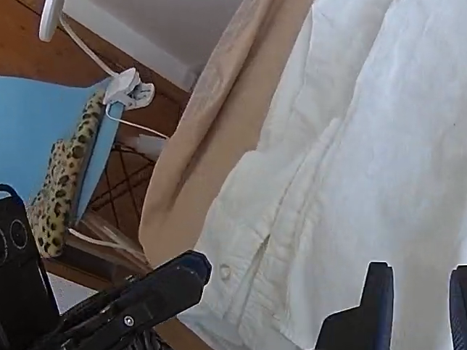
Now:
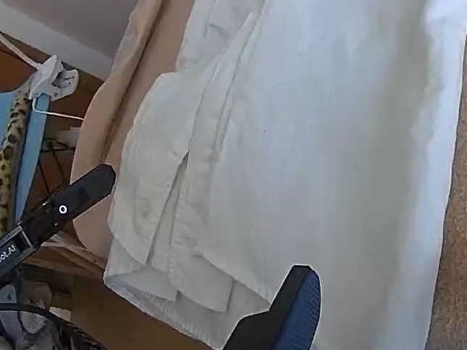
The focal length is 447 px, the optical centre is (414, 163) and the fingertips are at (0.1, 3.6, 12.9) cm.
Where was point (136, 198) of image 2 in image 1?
[218, 262]
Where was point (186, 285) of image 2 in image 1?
[253, 341]
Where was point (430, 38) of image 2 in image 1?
out of view
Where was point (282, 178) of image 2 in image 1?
[348, 281]
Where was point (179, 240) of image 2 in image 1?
[254, 305]
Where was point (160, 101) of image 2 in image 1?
[245, 181]
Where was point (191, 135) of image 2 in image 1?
[273, 221]
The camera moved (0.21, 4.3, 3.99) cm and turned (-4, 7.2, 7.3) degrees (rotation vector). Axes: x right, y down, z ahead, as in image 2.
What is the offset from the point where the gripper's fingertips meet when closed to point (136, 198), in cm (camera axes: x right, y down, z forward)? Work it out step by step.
Match in image 1: (218, 262)
Lens distortion: too large to triangulate
Estimated depth ≈ 20.9 cm
Right of the camera ≈ -15.1 cm
Down from the camera ≈ 1.9 cm
From the fingertips = (right, down, depth) - fingertips = (-15.1, 1.9, 20.9) - (0.1, 3.6, 12.9) = (-15.2, -1.7, 8.0) cm
Between the fingers? no
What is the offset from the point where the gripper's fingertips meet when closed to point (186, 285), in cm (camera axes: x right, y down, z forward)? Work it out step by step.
Match in image 1: (253, 341)
Lens distortion: too large to triangulate
Estimated depth ≈ 20.0 cm
Right of the camera ≈ -11.6 cm
Down from the camera ≈ 6.2 cm
From the fingertips = (right, down, depth) - fingertips = (-11.6, 6.2, 20.0) - (0.1, 3.6, 12.9) = (-11.7, 2.6, 7.1) cm
Between the fingers? no
